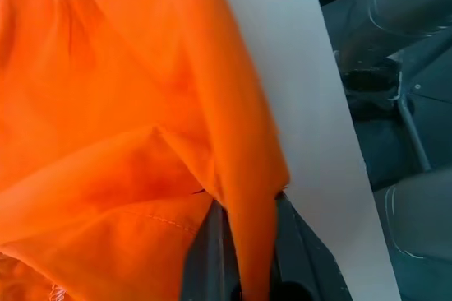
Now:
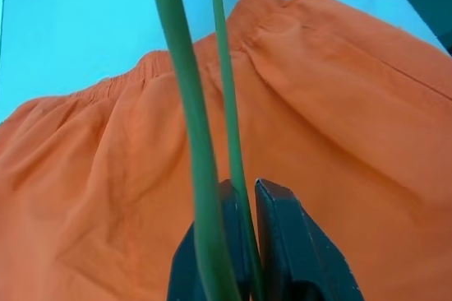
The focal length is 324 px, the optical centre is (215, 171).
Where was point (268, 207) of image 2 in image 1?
on the gripper
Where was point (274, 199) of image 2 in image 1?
on the gripper
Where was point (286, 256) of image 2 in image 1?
on the gripper
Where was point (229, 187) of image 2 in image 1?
on the gripper
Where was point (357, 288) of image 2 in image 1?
on the gripper
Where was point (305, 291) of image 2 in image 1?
on the gripper
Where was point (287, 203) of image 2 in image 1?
on the gripper
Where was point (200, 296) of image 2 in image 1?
on the gripper
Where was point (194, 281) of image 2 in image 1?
on the gripper
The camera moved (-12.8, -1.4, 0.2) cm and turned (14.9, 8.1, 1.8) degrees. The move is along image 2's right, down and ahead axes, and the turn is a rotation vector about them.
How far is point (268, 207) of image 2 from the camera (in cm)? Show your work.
In image 1: it moves with the camera, so can't triangulate
Depth by eye ~ 7.7 cm
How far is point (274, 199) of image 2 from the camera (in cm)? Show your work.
In image 1: it moves with the camera, so can't triangulate
Depth by eye ~ 7.8 cm
